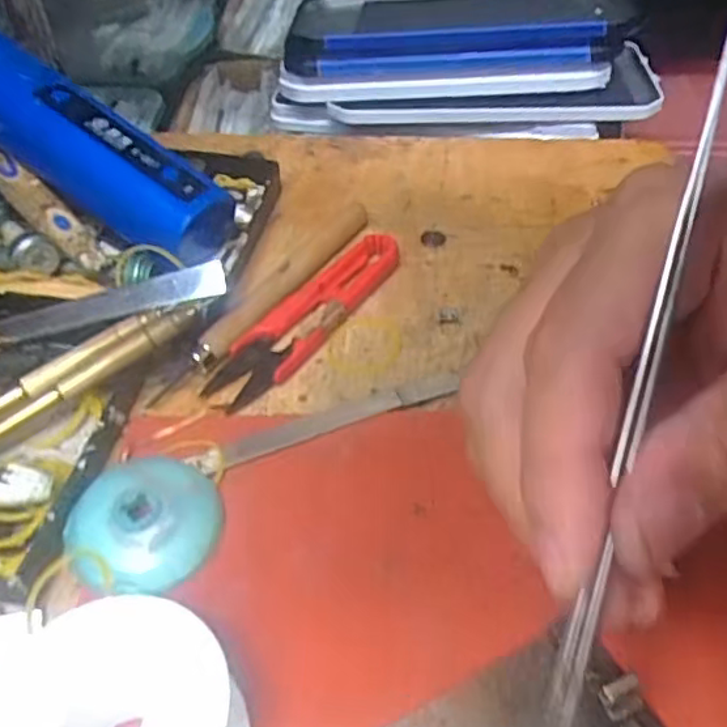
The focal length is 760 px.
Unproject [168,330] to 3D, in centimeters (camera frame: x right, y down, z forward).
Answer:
(-6.6, -1.1, 25.8)

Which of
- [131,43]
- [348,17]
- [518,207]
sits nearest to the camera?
[518,207]

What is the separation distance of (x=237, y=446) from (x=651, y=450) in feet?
0.47

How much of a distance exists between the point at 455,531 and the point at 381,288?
4.49 inches

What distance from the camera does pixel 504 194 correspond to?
34.6cm

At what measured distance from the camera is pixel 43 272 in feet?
0.94

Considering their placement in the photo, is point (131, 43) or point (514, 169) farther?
point (131, 43)

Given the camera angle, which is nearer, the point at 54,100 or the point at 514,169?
the point at 54,100

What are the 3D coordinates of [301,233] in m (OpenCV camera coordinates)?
(-0.027, -0.057, 0.328)

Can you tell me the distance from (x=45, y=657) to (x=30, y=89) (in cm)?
21.8

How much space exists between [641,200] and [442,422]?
0.12 meters

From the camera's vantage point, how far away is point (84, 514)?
22.1cm

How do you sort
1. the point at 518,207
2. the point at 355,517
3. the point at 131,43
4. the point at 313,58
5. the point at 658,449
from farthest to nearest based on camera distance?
the point at 131,43 > the point at 313,58 > the point at 518,207 > the point at 355,517 > the point at 658,449

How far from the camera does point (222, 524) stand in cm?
22.9

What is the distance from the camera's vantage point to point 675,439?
0.474 ft

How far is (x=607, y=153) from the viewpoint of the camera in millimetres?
367

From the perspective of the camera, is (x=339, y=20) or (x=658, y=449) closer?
(x=658, y=449)

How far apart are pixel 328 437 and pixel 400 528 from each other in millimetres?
41

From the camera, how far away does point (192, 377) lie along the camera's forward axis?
275mm

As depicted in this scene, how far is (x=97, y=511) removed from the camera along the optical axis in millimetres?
219

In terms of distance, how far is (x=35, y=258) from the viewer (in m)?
0.29

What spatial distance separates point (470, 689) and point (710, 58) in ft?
1.38

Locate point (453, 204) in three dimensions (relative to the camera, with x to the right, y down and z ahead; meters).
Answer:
(0.041, -0.072, 0.340)
